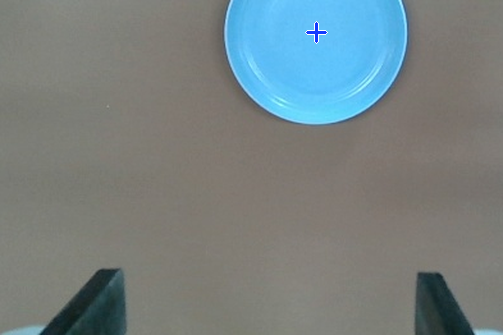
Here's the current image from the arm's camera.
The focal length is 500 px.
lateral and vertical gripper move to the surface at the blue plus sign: right by 2 cm, then up by 9 cm
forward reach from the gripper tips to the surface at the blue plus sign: 41 cm
